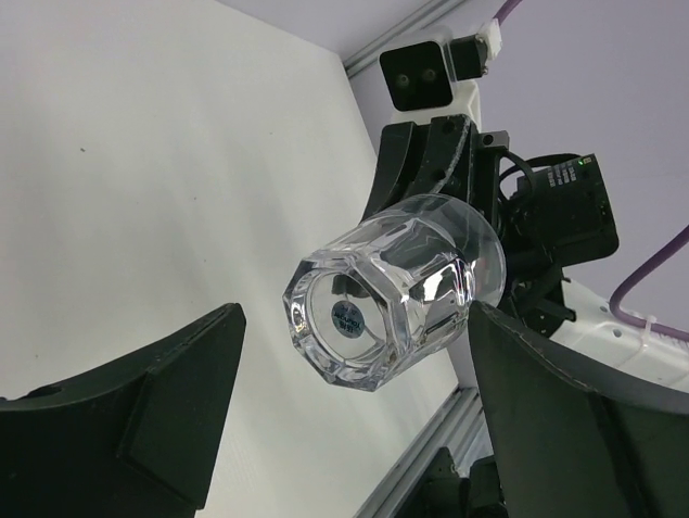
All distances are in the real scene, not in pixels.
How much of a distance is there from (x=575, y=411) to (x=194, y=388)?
8.6 centimetres

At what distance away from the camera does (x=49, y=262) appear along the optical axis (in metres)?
0.332

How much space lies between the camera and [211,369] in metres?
0.119

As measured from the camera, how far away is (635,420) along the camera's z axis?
0.186 ft

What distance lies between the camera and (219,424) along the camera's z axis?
12.6 cm

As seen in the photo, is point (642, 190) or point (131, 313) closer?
point (131, 313)

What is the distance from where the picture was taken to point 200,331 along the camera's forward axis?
11.5 cm

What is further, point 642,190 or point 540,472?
point 642,190

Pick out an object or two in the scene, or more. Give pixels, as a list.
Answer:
- clear cup (377,307)

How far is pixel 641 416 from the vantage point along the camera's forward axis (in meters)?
0.055

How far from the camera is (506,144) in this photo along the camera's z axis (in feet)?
0.777

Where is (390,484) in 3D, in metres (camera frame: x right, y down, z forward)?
(0.063, 0.310, 0.578)

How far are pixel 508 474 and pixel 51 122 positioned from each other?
42.9 centimetres

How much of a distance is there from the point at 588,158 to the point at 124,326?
38.2 centimetres

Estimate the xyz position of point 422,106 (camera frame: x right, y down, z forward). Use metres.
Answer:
(0.049, -0.096, 0.267)

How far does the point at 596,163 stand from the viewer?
27.3cm

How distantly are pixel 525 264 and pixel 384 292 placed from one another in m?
0.213

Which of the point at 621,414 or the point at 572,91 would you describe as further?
the point at 572,91
